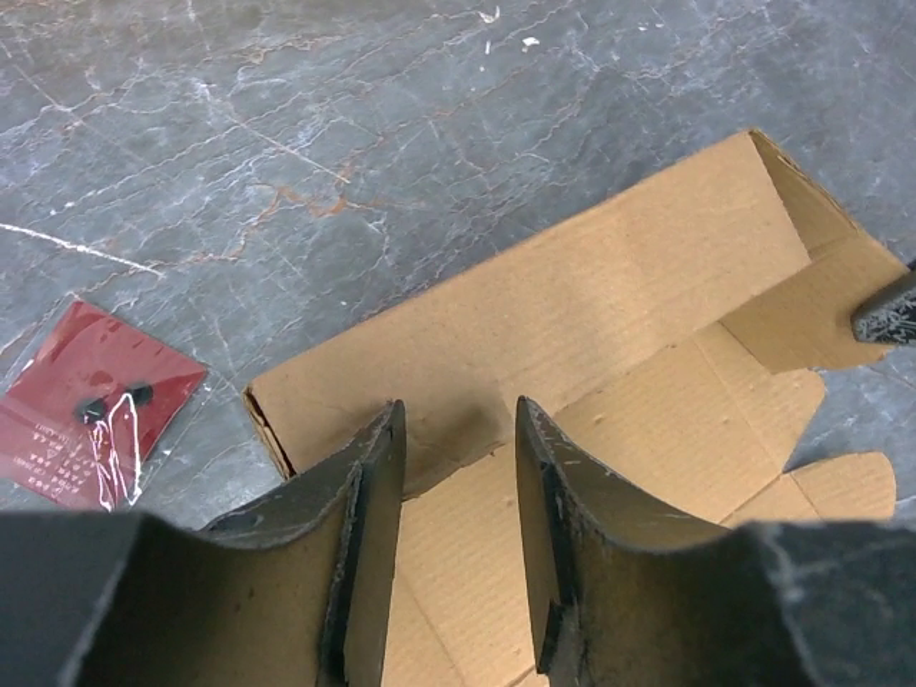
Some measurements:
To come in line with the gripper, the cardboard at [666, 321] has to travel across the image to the left.
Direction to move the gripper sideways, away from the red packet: right.
